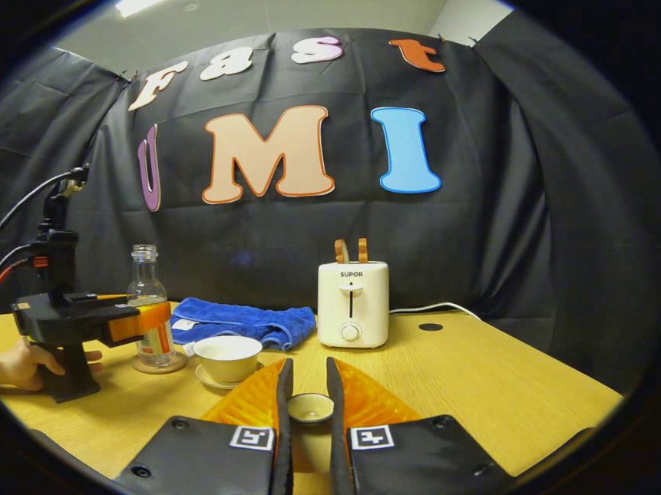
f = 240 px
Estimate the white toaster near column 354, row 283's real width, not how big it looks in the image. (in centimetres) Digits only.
12.7
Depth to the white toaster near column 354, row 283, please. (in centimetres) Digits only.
40.5
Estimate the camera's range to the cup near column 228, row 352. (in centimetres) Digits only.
30.2
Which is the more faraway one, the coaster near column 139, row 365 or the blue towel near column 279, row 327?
blue towel
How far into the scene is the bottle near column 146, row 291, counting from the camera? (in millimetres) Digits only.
289
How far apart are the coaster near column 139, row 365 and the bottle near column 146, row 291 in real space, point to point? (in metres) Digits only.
0.147
